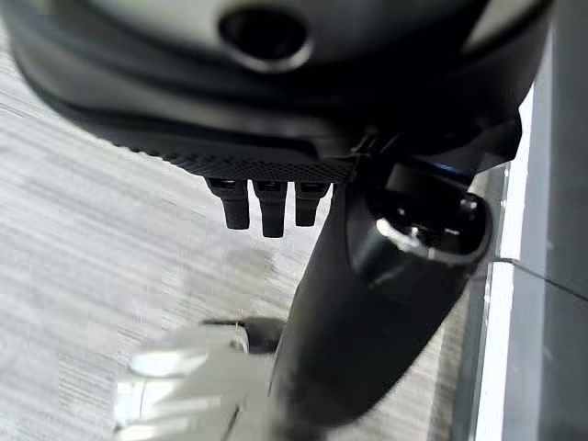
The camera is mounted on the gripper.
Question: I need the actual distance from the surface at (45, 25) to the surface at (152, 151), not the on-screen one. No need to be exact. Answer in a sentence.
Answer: The segment joining the surface at (45, 25) and the surface at (152, 151) has a length of 3 cm.

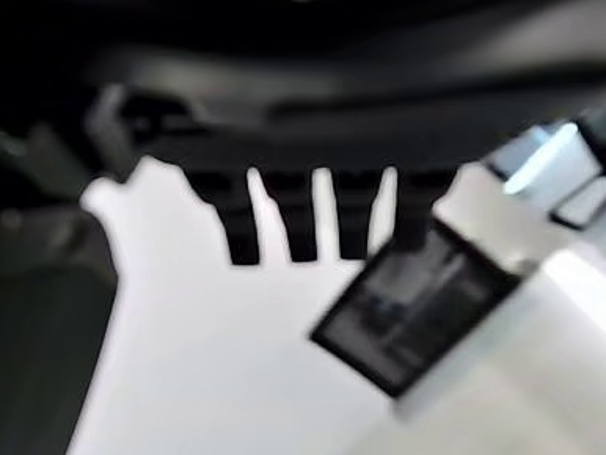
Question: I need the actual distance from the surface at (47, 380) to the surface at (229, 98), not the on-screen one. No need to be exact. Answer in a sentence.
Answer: The segment joining the surface at (47, 380) and the surface at (229, 98) has a length of 5 cm.

